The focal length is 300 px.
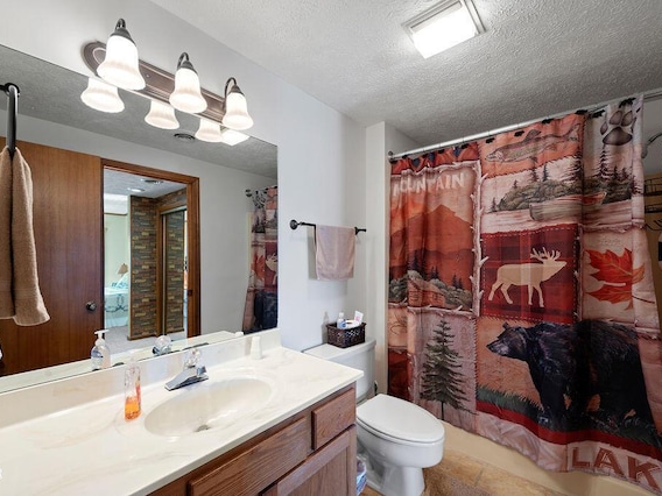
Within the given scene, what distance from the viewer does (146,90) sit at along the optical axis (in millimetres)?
1124

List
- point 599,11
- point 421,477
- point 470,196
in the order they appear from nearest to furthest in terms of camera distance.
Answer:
1. point 599,11
2. point 421,477
3. point 470,196

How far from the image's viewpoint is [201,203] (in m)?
1.36

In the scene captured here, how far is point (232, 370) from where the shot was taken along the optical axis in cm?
128

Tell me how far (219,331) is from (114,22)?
1.31 meters

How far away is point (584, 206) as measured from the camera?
5.36 ft

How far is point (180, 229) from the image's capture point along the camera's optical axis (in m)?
1.29

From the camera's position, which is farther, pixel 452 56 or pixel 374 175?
pixel 374 175

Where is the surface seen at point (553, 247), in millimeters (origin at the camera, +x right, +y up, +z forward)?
(1183, 3, 1629)

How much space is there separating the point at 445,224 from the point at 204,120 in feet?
5.12

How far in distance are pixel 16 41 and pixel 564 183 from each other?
233cm

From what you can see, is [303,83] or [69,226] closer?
[69,226]

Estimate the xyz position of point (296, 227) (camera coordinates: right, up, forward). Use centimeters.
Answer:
(-21, 12, 173)

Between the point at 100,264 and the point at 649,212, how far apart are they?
8.70ft

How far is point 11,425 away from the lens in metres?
0.83

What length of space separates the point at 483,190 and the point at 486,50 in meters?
0.75

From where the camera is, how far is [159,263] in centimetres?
122

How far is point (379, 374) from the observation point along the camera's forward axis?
2212 mm

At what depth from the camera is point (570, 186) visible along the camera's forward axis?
1.60m

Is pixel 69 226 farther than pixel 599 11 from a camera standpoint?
No

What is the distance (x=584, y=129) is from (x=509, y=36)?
67cm

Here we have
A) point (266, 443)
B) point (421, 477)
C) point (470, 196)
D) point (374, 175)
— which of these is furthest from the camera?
point (374, 175)

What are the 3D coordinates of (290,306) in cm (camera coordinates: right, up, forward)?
(-24, -34, 172)
